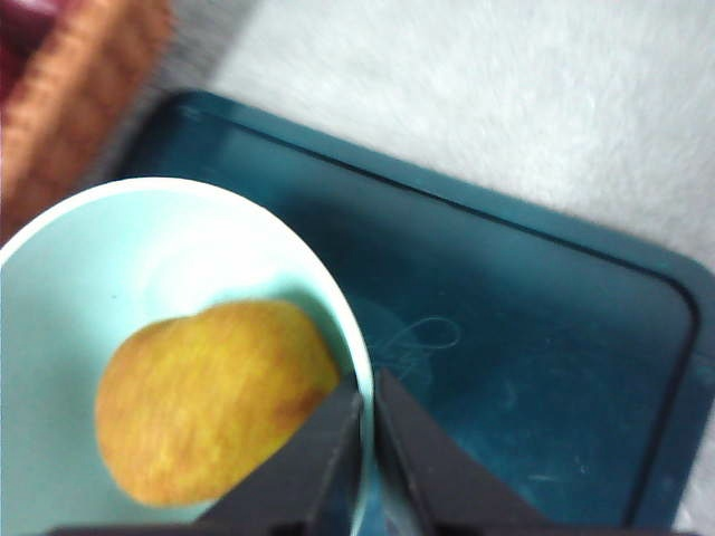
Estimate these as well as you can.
**Question:** How far is the yellowish fruit located at [213, 398] from where the picture was taken in cm? Round it.
**Answer:** 13 centimeters

**Question:** Identify whichever of the surface at [162, 517] and the surface at [225, 332] lies farther from the camera.
**Answer:** the surface at [162, 517]

**Question:** With the surface at [146, 355] as zero, what's the depth of the surface at [334, 115] in cm? Round it.
**Answer:** 10 centimeters

**Question:** How far are the yellowish fruit located at [213, 398] and the surface at [162, 517] from each other in cm? Round it.
**Answer:** 6 centimeters

**Question:** Of the two, the surface at [260, 321] and the surface at [256, 120], which is closest to the camera?
**Answer:** the surface at [260, 321]

**Question:** Estimate the distance from the camera to the surface at [430, 114]. Give it in cm. Round it.
**Answer:** 22 centimeters

